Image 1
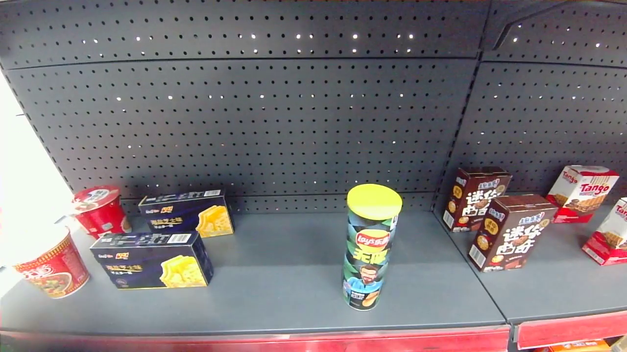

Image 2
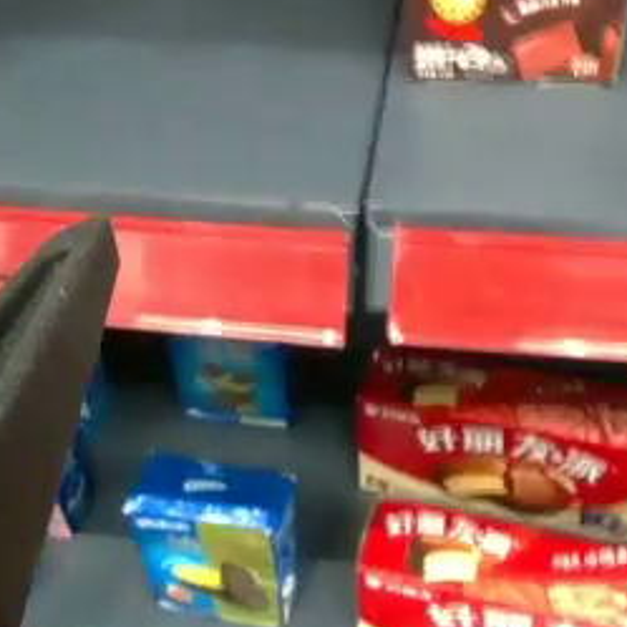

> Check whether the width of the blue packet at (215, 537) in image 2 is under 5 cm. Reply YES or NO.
NO
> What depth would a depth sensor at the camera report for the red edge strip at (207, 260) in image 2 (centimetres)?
29 cm
